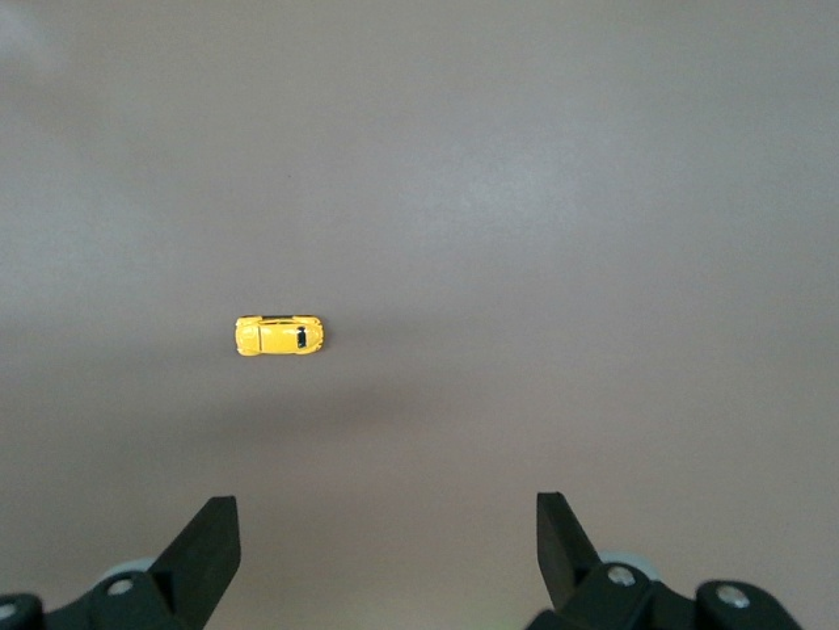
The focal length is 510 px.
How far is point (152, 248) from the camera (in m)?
0.612
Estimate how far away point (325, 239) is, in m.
0.610
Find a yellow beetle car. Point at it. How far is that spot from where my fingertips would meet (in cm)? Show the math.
Where the fingertips would meet: pixel (389, 502), depth ≈ 16.4 cm
Yellow beetle car: pixel (260, 334), depth ≈ 59.8 cm
Forward = object depth - fingertip depth = 59.8 - 16.4 = 43.4 cm
Right of the fingertips ≈ -18.1 cm
Down from the fingertips ≈ -4.0 cm
Straight-line distance = √(forward² + right² + down²) = √(43.4² + (-18.1)² + (-4.0)²) = 47.2 cm
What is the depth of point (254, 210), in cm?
60.5
